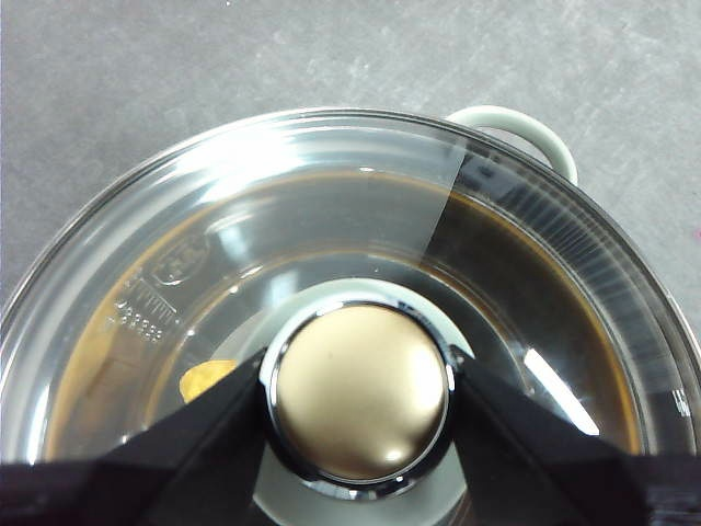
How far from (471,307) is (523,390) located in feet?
0.14

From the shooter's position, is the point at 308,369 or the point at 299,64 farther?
the point at 299,64

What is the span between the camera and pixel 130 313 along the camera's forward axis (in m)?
0.19

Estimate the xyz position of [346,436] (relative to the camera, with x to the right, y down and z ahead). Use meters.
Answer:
(-0.002, 0.035, 0.102)

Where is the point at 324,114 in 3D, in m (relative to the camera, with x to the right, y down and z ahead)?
(-0.014, -0.061, 0.203)

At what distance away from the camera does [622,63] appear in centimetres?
40.1

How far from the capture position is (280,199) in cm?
20.7

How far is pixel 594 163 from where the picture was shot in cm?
36.6

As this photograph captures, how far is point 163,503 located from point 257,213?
14.3cm

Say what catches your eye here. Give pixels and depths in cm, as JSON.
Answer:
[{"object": "knob", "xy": [359, 392], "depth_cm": 10.3}]

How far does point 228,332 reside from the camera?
211 mm

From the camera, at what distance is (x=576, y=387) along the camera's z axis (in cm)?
20.8

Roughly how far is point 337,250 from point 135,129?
0.23 m

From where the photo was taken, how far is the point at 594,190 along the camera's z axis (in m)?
0.36

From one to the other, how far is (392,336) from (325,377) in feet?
0.05

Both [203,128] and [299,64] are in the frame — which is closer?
[203,128]

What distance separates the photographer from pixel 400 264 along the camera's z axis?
0.23 metres

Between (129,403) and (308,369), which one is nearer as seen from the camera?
(308,369)
